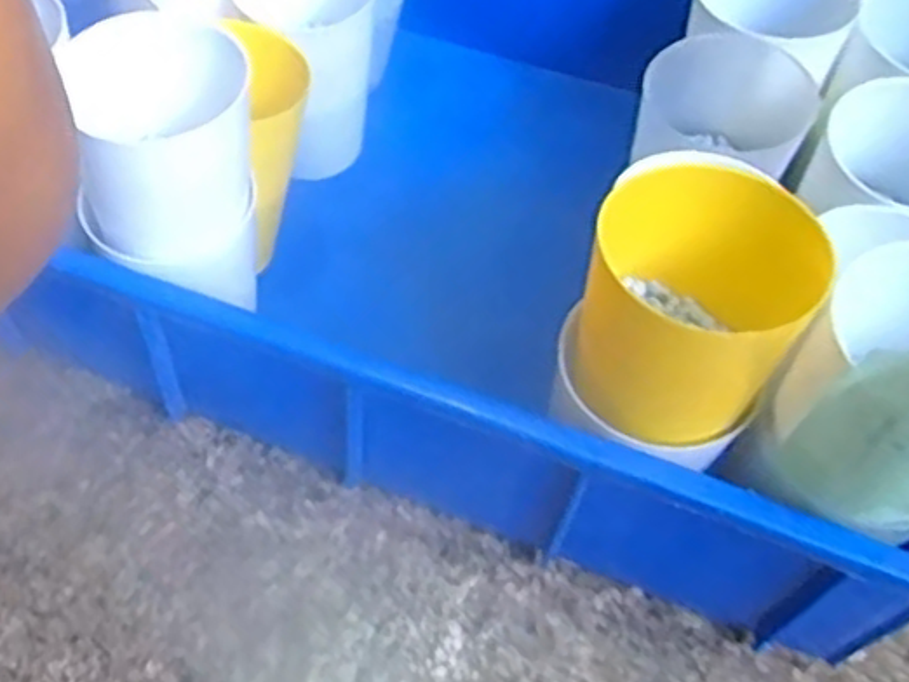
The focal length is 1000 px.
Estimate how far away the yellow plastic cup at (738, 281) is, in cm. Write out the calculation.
Opposite edges: (703, 163), (703, 443)
Real size ≈ 8.6 cm
Size in pixels = 443 - 163 = 280 px
Depth = focal length * real size / size in pixels = 1000 * 8.6 / 280 = 30.7 cm
